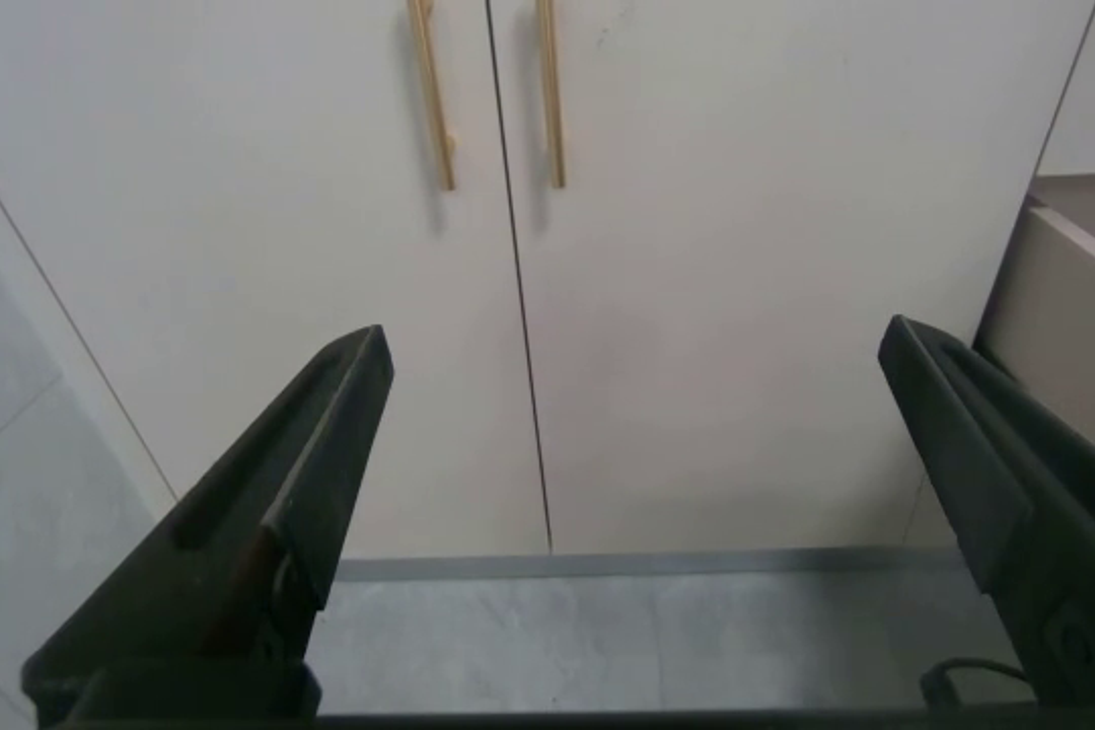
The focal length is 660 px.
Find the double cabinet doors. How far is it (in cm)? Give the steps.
Pixel: (757, 264)
Opposite edges: (47, 278), (990, 278)
Apparent size = 990 - 47 = 943 px
True size ≈ 78.4 cm
Depth = focal length · true size / apparent size = 660 · 78.4 / 943 = 54.9 cm
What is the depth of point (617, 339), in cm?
58.2
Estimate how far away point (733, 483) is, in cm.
69.1
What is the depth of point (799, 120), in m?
0.471
